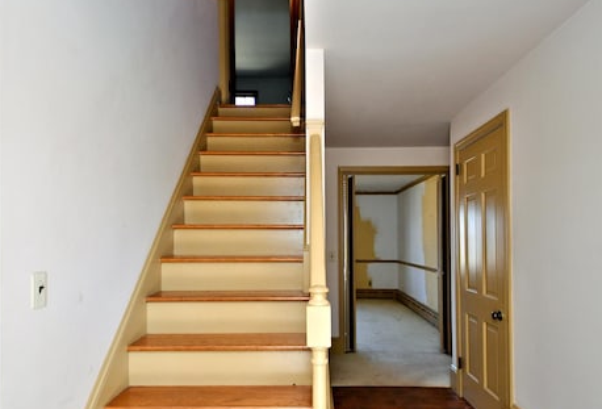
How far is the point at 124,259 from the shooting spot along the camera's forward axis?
7.00 ft

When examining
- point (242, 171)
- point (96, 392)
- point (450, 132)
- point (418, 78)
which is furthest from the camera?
point (450, 132)

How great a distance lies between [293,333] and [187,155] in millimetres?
1591

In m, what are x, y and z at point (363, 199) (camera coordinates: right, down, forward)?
(1.39, -0.10, 9.13)

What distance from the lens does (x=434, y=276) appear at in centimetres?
648

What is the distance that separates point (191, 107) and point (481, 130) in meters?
2.20

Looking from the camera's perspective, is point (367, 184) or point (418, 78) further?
point (367, 184)

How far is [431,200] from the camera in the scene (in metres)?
6.72

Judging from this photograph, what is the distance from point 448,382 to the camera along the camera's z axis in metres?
3.77

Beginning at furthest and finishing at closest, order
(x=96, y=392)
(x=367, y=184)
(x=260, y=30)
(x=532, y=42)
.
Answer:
(x=367, y=184), (x=260, y=30), (x=532, y=42), (x=96, y=392)

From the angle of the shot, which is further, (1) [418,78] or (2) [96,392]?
(1) [418,78]

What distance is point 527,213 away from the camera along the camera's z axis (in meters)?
2.37

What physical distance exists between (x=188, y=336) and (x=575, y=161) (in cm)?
213

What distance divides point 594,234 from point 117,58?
2349 millimetres

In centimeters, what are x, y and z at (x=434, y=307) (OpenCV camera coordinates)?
(213, 164, 645)

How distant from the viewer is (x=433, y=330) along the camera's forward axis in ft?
19.5

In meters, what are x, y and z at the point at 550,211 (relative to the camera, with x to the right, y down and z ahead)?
(1.32, 0.04, 2.13)

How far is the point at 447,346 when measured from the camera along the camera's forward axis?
186 inches

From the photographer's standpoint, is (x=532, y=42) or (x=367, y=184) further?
(x=367, y=184)

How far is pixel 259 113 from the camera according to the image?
162 inches

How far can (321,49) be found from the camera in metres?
2.36

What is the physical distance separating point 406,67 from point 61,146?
6.23 feet

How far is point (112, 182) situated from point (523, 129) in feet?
7.40
